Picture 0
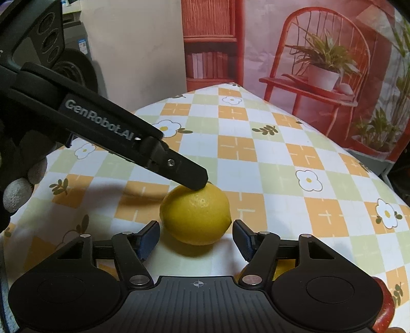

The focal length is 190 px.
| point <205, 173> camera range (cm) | 12.6 |
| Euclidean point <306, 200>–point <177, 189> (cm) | 16.3 |
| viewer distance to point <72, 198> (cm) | 21.4 |
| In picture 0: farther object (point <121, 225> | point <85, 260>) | point <121, 225> |
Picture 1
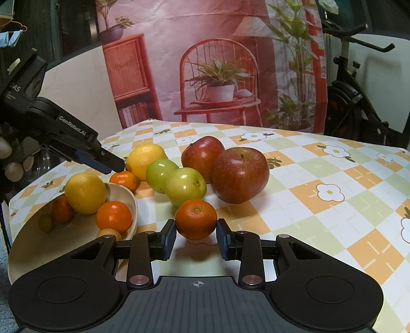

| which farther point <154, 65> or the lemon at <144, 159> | point <154, 65> |
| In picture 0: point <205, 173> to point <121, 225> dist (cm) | 12.0 |
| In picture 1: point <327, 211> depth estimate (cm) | 17.4 |
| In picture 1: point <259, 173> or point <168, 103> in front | point <259, 173> |
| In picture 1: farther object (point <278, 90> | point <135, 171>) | point <278, 90> |
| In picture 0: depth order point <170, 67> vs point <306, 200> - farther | point <170, 67> |
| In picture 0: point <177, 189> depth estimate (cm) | 13.7 |
